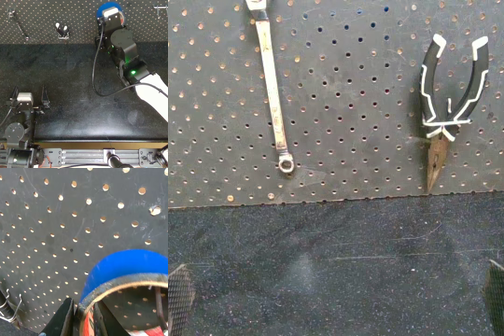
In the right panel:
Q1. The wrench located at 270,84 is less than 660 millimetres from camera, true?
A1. yes

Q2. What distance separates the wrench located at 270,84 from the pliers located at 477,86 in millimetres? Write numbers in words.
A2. two hundred millimetres

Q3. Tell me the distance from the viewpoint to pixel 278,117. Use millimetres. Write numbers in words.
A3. three hundred twenty-nine millimetres

